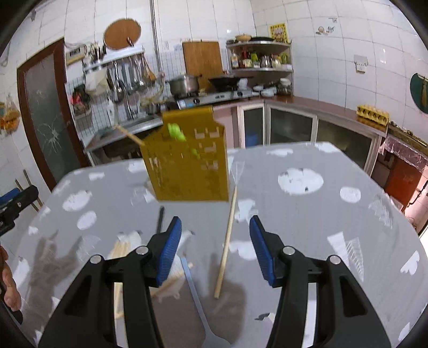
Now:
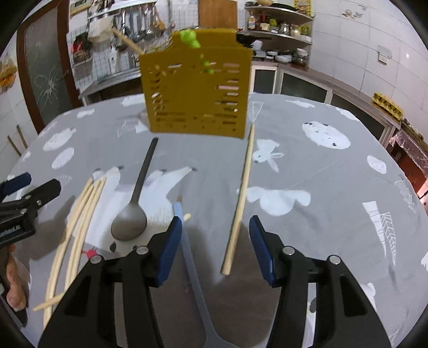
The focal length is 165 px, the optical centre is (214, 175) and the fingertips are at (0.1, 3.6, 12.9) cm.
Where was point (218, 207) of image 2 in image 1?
[210, 258]
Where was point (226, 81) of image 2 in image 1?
[207, 162]
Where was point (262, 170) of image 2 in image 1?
[240, 227]
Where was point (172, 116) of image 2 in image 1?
[172, 189]
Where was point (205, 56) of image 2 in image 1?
[189, 145]
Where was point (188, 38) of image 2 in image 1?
[175, 133]
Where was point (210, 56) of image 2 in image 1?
[192, 145]
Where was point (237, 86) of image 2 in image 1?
[216, 165]
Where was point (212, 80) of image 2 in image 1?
[197, 162]
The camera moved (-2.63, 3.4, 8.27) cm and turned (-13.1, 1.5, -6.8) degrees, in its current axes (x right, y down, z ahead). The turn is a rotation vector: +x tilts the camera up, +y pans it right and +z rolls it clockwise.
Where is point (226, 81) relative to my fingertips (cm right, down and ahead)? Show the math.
Match in image 1: (207, 162)
Lens distortion: too large to triangulate
Estimated depth ≈ 18.3 cm
Right of the camera ≈ 1.5 cm
Down from the camera ≈ -11.8 cm
Offset = (right, down, depth) − fingertips = (1.5, -11.8, 18.3) − (0.1, 3.6, 12.9) = (1.4, -15.4, 5.4) cm
Between the fingers? no
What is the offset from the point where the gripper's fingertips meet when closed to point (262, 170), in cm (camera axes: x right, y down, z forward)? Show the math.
Match in image 1: (240, 227)
Lens distortion: small
With the camera's turn undone = (240, 227) rotated by (13.1, -1.5, 6.8) degrees = (231, 190)
Parallax in x = 231 − 262 = -31 px
Pixels from centre = 231 − 214 = 17 px
Depth = (focal length × move right − pixels from centre × move ahead) / parallax = (165 × (-2.63) − 17 × 8.27) / (-31) = (-433.95 − 140.59) / (-31) = -574.54 / (-31) = 18.5 cm
Right of the camera = (x − centre x) × depth / focal length = (262 − 214) × 18.5 / 165 = 5.4 cm
Down from the camera = (y − centre y) × depth / focal length = (170 − 175) × 18.5 / 165 = -0.6 cm
Offset = (right, down, depth) − fingertips = (5.4, -0.6, 18.5) − (0.1, 3.6, 12.9) = (5.3, -4.2, 5.6) cm
Between the fingers? no
